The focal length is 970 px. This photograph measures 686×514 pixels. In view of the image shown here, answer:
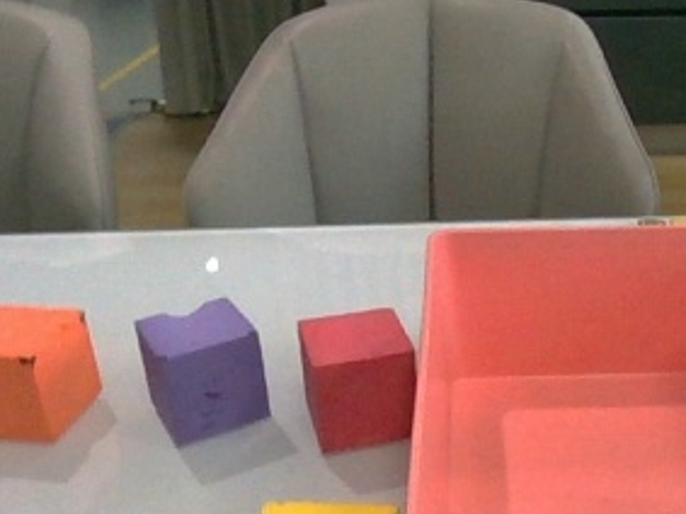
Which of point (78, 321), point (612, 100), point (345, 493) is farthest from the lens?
point (612, 100)

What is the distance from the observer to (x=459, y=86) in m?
1.070

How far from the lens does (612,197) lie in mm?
948

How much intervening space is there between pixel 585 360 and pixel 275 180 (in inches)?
20.17

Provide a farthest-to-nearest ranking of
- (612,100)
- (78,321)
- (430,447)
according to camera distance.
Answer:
(612,100) > (78,321) > (430,447)

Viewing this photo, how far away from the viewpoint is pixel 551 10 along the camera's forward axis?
1.079 meters

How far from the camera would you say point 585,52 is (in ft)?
3.400

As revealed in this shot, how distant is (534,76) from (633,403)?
0.537 metres

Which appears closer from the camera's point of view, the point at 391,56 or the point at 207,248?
the point at 207,248

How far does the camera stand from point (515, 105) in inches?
41.00

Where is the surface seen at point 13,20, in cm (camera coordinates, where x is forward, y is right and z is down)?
(113.3, -35.3, -25.3)

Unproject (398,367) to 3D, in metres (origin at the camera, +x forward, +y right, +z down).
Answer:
(0.549, 0.032, 0.063)

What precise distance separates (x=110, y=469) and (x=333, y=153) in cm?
57.8

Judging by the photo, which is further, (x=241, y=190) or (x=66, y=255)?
(x=241, y=190)

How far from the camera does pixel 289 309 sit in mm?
751

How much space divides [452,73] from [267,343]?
487mm

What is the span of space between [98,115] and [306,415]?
0.587 metres

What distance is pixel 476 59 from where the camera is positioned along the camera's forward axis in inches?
41.89

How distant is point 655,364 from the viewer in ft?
1.993

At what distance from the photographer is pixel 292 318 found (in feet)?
2.403

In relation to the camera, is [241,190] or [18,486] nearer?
[18,486]

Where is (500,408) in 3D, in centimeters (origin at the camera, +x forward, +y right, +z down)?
(59.1, 9.8, 9.4)

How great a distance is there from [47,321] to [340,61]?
21.93 inches
